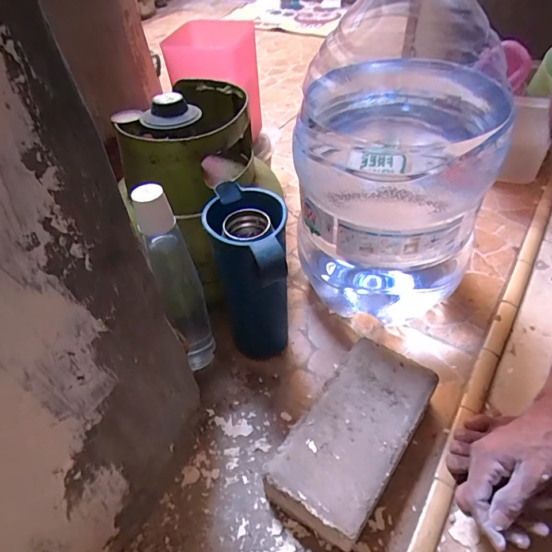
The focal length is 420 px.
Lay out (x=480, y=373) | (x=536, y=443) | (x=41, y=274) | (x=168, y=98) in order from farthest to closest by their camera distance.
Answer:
1. (x=480, y=373)
2. (x=168, y=98)
3. (x=536, y=443)
4. (x=41, y=274)

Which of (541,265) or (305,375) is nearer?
(305,375)

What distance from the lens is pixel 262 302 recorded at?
22.05 inches

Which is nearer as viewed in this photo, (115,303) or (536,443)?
(115,303)

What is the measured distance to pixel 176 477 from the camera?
47.4 centimetres

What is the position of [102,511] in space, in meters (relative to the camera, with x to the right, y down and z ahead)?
(-0.159, 0.215, 0.380)

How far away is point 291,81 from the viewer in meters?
1.247

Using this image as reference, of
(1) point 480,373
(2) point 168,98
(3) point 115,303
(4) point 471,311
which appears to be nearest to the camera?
(3) point 115,303

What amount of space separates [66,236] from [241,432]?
35.5 centimetres

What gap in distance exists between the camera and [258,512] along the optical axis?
0.451 metres

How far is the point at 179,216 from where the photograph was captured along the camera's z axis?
0.519 m

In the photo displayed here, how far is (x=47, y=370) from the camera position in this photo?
0.267 m

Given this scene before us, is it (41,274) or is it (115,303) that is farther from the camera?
(115,303)

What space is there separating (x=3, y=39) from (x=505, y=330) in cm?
63.9

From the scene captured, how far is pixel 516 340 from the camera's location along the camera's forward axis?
0.588 metres

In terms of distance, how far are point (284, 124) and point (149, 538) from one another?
92.2cm

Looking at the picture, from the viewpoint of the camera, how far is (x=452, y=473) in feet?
1.524

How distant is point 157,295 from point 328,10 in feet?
5.917

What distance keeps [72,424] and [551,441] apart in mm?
422

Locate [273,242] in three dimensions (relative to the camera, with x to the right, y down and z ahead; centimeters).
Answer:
(-0.2, -3.4, 42.3)

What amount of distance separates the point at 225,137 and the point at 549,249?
22.59 inches

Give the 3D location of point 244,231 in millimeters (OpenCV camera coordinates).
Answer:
(-36, -52, 483)

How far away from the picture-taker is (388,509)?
44.5cm
